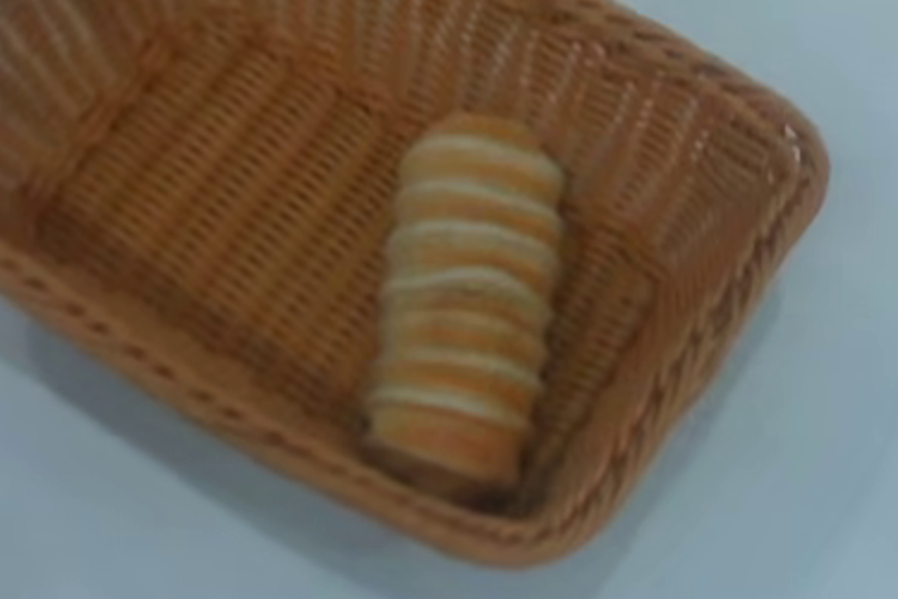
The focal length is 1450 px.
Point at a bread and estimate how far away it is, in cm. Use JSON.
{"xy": [475, 240], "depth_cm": 50.6}
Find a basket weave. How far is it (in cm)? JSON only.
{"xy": [152, 99], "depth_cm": 57.9}
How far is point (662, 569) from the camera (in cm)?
51.8
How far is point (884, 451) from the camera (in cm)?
53.8
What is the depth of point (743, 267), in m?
0.467
